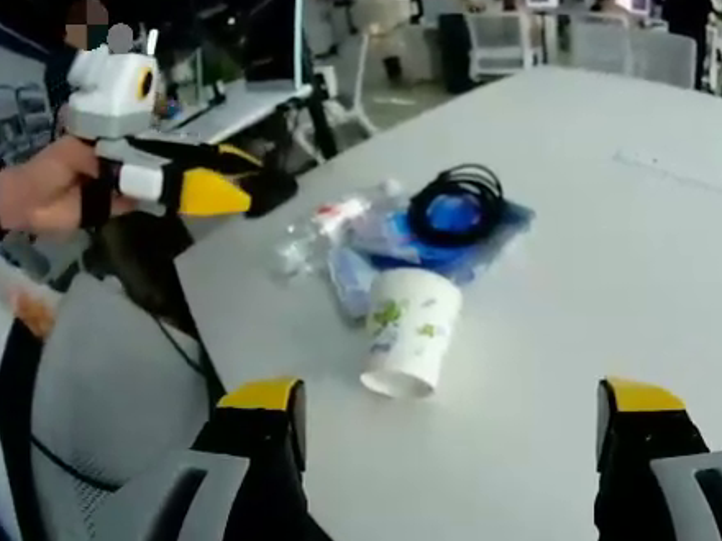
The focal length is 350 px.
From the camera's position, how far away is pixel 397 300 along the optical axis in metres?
0.247

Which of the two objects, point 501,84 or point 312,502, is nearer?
point 312,502

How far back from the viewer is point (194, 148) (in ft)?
0.939

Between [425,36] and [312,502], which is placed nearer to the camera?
[312,502]

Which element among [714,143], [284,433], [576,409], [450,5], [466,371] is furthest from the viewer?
[450,5]

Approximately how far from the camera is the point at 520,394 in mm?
222

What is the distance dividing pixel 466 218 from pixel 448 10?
365.1 centimetres

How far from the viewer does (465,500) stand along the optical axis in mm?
180

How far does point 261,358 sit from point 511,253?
10.61 inches

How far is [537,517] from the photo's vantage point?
0.154 meters

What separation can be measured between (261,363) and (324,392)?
0.255ft

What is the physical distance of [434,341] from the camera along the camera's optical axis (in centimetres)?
23.2

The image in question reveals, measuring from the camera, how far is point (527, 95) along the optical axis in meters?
0.677

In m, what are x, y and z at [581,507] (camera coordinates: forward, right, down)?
(0.146, 0.121, 0.155)

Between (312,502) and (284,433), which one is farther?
(312,502)

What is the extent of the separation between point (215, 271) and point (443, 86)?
367.4cm

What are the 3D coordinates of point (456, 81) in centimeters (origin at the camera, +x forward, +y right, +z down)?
(305.1, 90.8, -191.7)

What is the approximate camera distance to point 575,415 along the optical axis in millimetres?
193

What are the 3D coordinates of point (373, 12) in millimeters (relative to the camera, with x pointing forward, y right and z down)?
(3663, -23, -3343)

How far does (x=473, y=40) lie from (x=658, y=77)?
6.381ft

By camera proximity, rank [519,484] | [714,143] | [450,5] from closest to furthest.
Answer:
1. [519,484]
2. [714,143]
3. [450,5]

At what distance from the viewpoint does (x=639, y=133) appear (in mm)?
430

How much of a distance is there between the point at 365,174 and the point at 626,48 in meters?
0.945
